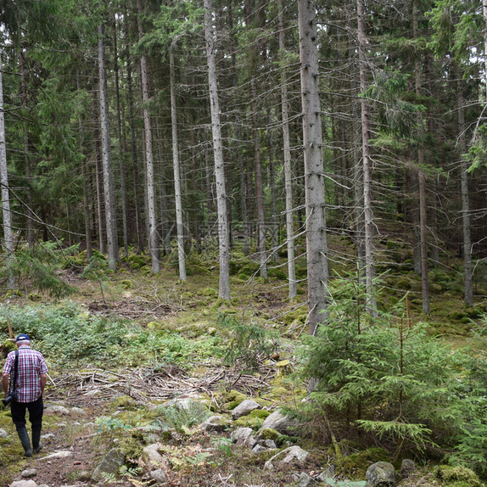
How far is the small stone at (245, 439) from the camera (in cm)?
596.1
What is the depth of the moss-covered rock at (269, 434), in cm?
583.2
